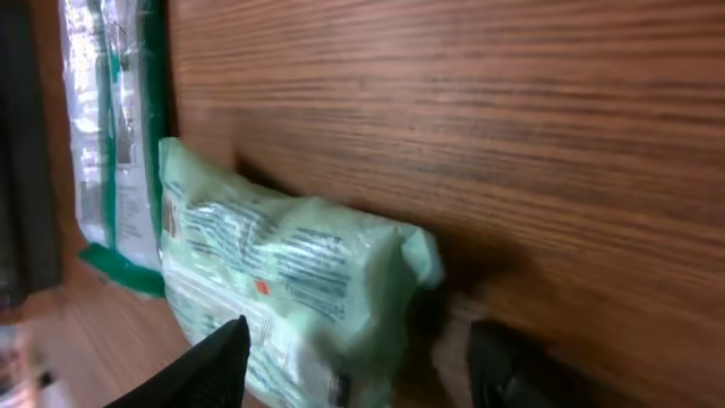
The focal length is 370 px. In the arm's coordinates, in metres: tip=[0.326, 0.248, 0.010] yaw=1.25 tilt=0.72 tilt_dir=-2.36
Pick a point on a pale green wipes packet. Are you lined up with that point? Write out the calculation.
Pale green wipes packet: pixel (315, 262)
Going straight down, the gripper lands at: (358, 338)
Gap right in the picture ≈ -0.010 m
Gap up in the picture ≈ 0.019 m
Picture right, in the arm's axes = (cos(yaw), sin(yaw)) = (cos(1.25), sin(1.25)) = (0.315, 0.949)
Picture up, in the arm's axes = (-sin(yaw), cos(yaw)) = (-0.949, 0.315)
Move = gap right × picture right + gap up × picture up = -0.010 × (0.315, 0.949) + 0.019 × (-0.949, 0.315) = (-0.021, -0.004) m
Target = tip + move = (0.326, 0.248) + (-0.021, -0.004) = (0.305, 0.244) m
Distance to move = √((-0.021)² + (-0.004)²) = 0.021 m
Lined up (within 0.02 m)? 0.021 ≥ 0.02, so no
